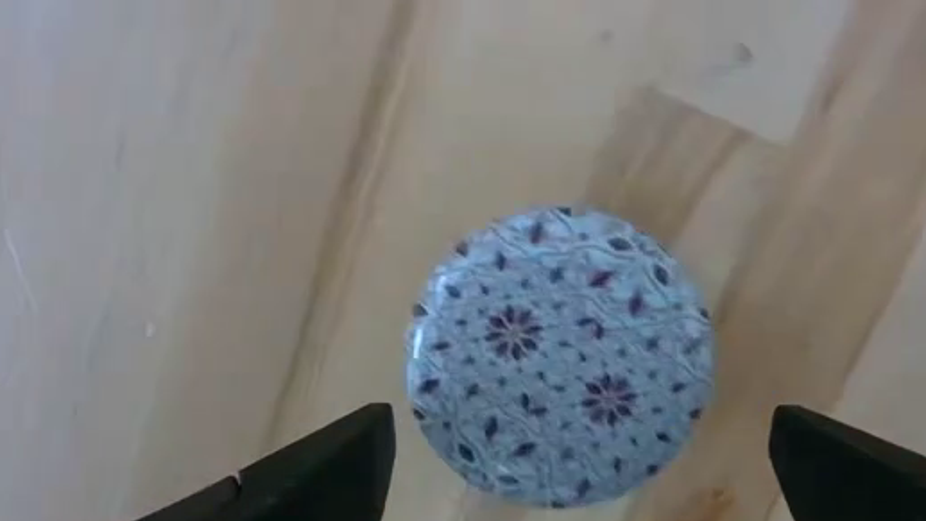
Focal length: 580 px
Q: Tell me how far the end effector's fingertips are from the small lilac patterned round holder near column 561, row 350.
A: 16 mm
